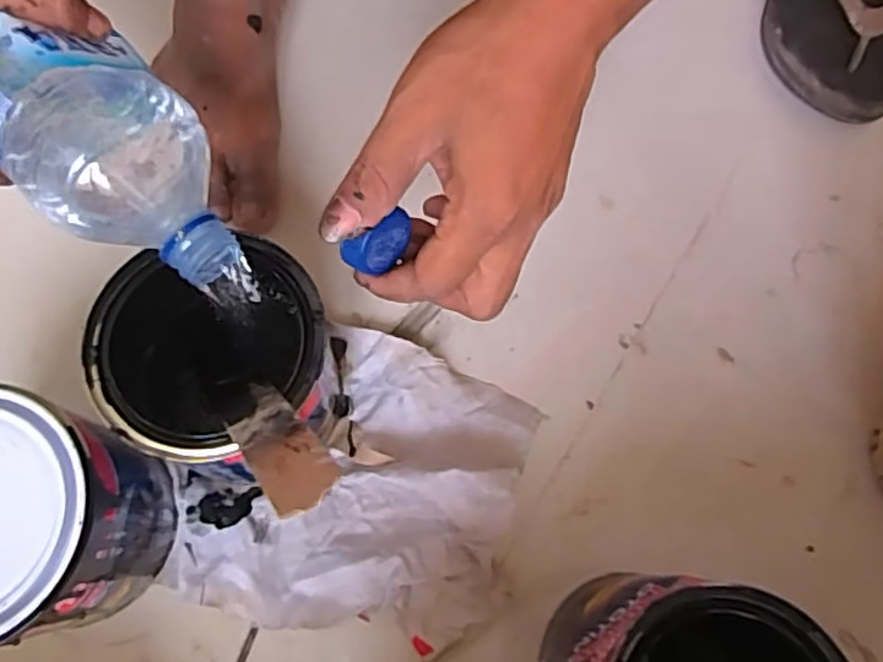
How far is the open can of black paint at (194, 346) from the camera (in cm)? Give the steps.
Endpoints: (81, 349), (326, 349)
Actual size: about 13.1 cm
Size in pixels = 326 - 81 = 245 px
Focal length: about 710 px
Depth = focal length * actual size / size in pixels = 710 * 13.1 / 245 = 38.0 cm
